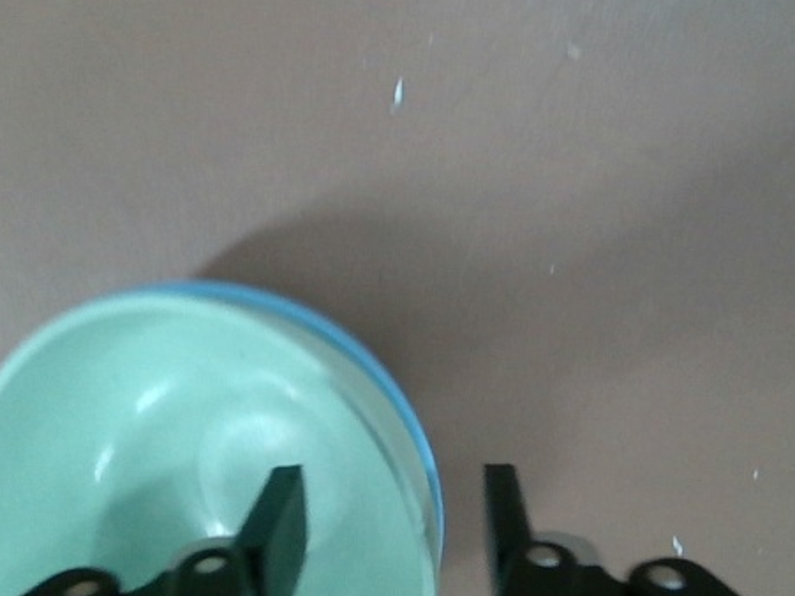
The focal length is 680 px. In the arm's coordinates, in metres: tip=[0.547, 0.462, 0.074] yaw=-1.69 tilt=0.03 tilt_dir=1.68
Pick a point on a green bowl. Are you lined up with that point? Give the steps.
Green bowl: at (126, 438)
Going straight down, the gripper lands at: (412, 393)
Gap right in the image ≈ -0.085 m
Gap up in the image ≈ -0.002 m
Image right, in the arm's axes = (cos(yaw), sin(yaw)) = (cos(-1.69), sin(-1.69)) = (-0.119, -0.993)
Image up, in the arm's axes = (-sin(yaw), cos(yaw)) = (0.993, -0.119)
Move = gap right · image right + gap up · image up = -0.085 · (-0.119, -0.993) + (-0.002) · (0.993, -0.119) = (0.008, 0.085) m
Target = tip + move = (0.547, 0.462) + (0.008, 0.085) = (0.555, 0.547) m
Length of the move = √(0.008² + 0.085²) = 0.085 m
Lined up (within 0.02 m)? 0.085 ≥ 0.02, so no
